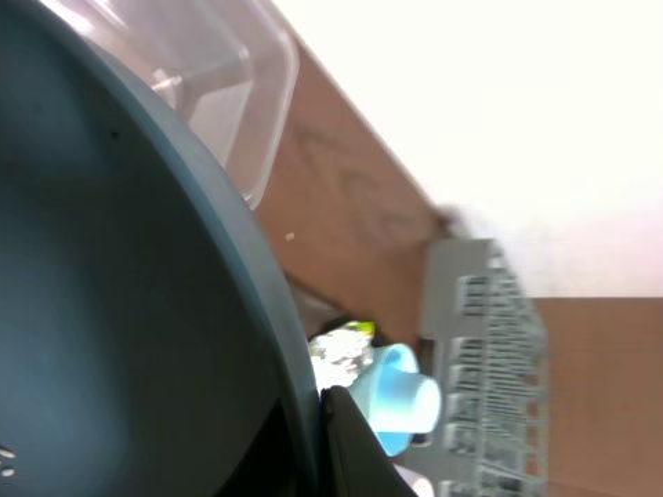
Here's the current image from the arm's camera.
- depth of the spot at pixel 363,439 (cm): 7.0
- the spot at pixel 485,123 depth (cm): 55.8
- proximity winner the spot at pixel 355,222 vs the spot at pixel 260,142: spot at pixel 260,142
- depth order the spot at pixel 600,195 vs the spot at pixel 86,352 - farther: spot at pixel 600,195
